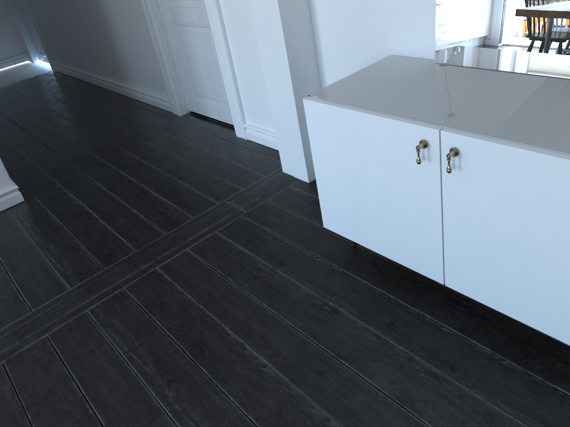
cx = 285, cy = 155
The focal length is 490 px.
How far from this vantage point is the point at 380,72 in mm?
6987

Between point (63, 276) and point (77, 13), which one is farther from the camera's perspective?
point (77, 13)

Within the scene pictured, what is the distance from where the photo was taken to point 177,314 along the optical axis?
79.1 inches

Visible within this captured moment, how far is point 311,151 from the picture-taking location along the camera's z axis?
6.55ft

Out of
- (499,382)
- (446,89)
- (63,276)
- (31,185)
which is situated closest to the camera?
(499,382)

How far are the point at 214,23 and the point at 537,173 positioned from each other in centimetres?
232

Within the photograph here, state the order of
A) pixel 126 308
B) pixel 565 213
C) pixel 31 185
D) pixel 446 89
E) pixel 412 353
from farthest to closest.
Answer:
pixel 446 89 → pixel 31 185 → pixel 126 308 → pixel 412 353 → pixel 565 213

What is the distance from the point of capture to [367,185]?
182 centimetres

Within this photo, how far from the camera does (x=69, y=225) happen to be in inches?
110

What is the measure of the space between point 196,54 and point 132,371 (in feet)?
7.85

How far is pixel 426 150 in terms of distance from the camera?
1539mm

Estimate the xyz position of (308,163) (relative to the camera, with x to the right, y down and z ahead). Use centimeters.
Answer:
(13, 4, 272)

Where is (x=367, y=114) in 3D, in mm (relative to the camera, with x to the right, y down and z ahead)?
(279, -139, 1667)

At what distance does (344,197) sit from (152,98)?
292cm

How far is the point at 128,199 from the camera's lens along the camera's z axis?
295 cm

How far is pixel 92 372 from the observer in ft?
5.95

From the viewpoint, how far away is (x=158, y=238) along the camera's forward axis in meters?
2.52

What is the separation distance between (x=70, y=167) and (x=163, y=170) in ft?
2.69

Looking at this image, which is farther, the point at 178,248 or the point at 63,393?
the point at 178,248

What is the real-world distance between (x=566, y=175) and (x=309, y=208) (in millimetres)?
1451

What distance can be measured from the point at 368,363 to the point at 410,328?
21 centimetres

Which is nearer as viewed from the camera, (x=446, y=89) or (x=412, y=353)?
(x=412, y=353)

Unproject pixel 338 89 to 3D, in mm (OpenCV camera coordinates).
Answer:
(740, -910, 6822)
